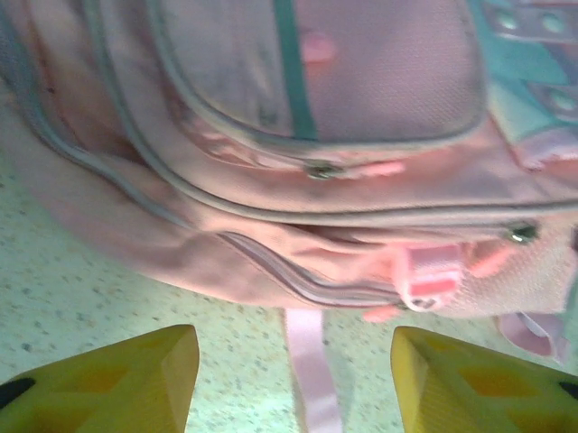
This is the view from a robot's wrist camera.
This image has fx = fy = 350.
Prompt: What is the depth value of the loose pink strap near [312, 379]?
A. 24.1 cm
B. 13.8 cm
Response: A.

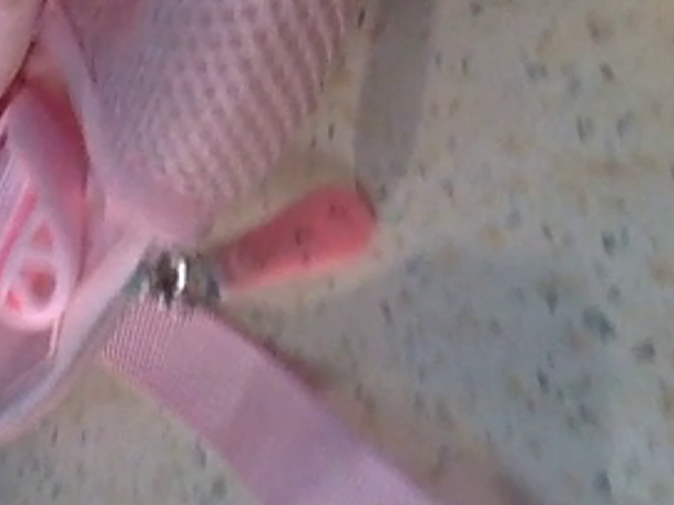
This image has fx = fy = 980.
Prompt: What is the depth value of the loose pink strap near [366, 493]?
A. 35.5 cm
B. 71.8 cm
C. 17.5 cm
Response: C.

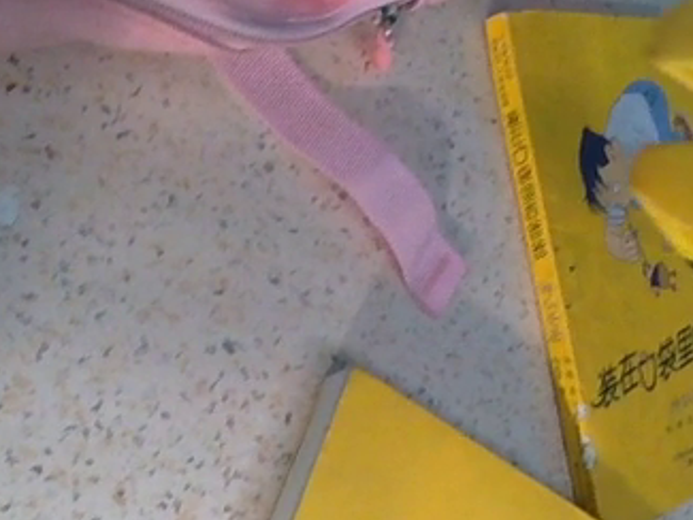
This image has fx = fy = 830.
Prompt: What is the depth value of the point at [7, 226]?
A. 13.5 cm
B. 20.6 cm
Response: B.

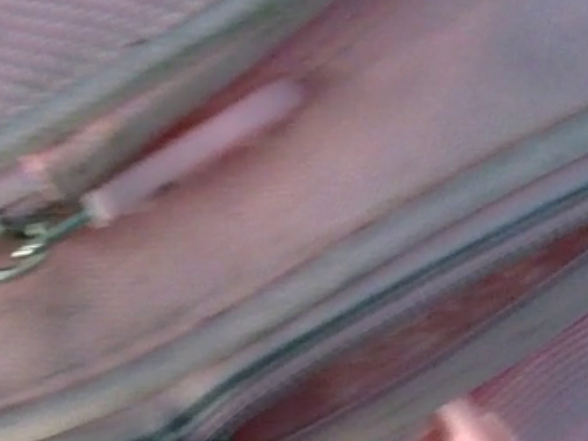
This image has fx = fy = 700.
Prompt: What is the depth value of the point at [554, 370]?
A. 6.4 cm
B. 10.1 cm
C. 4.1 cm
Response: B.

